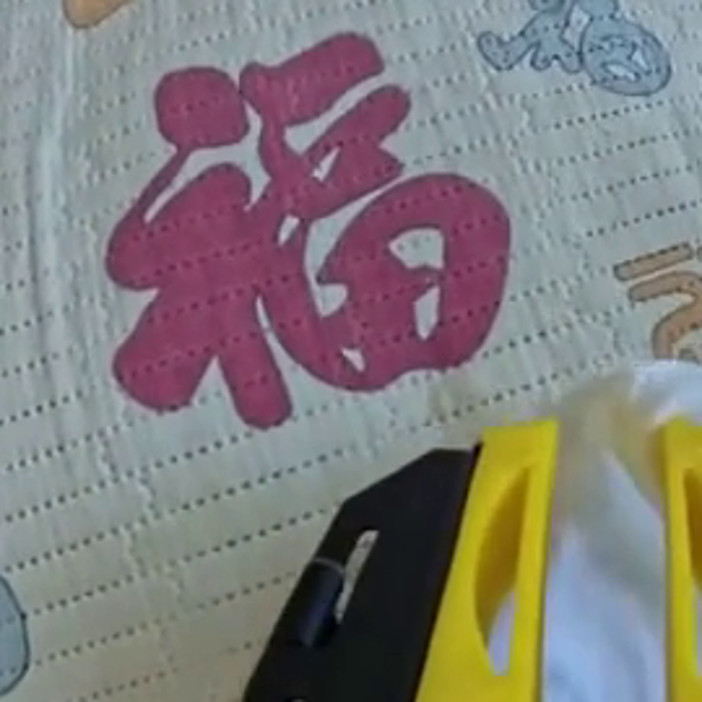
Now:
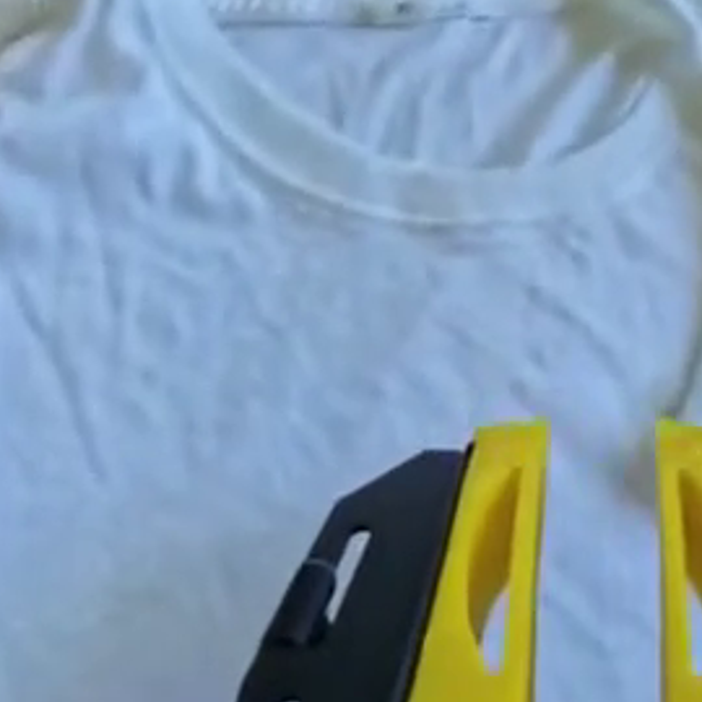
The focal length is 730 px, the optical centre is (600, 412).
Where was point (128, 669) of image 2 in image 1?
out of view
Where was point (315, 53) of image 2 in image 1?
out of view
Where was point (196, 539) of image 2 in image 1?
out of view
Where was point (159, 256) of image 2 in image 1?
out of view
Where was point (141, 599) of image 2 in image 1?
out of view
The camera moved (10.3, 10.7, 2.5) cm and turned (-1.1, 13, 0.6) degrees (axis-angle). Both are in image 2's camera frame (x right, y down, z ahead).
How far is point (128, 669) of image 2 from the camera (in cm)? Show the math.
In image 1: out of view, so can't triangulate
Depth ≈ 13.5 cm
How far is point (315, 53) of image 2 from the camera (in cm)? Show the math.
In image 1: out of view, so can't triangulate
Depth ≈ 18.6 cm
